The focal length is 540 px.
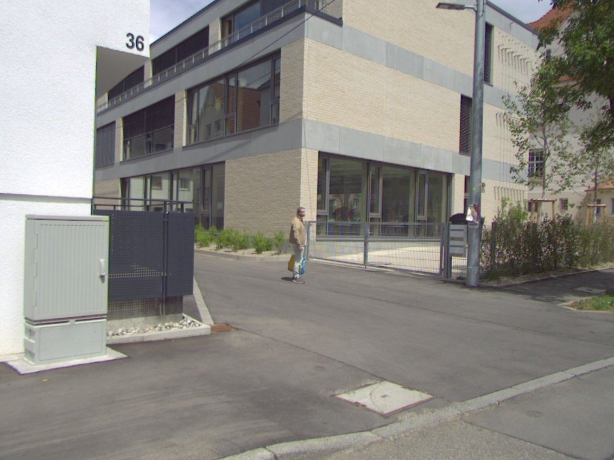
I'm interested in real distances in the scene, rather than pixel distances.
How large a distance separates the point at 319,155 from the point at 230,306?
419 inches

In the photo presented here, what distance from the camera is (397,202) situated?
27.5 meters

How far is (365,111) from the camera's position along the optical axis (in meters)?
20.2

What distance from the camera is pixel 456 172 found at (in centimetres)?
2536

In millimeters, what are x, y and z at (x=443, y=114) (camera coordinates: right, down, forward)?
(5801, -4818, 24265)

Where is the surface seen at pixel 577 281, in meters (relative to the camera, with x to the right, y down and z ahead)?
(6.33, 1.17, 13.76)

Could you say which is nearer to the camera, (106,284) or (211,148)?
(106,284)

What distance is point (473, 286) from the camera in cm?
1232

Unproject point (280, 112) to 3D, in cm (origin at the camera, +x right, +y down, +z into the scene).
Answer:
(-94, -394, 1874)

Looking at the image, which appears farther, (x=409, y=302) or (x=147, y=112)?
(x=147, y=112)

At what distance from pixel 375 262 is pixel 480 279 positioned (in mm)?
3657

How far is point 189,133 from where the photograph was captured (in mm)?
24823

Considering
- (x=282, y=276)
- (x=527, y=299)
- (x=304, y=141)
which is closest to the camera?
(x=527, y=299)

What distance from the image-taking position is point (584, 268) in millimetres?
16409

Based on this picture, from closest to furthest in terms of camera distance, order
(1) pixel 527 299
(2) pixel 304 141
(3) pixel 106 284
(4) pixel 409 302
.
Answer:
(3) pixel 106 284, (4) pixel 409 302, (1) pixel 527 299, (2) pixel 304 141

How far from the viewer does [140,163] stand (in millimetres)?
28719

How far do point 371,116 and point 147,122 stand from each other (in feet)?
44.7

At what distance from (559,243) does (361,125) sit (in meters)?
7.76

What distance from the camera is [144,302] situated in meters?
6.35

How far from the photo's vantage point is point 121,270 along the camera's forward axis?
6003 millimetres

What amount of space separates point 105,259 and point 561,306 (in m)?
8.15

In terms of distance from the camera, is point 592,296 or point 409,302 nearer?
point 409,302

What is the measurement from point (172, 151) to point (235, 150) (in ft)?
19.1
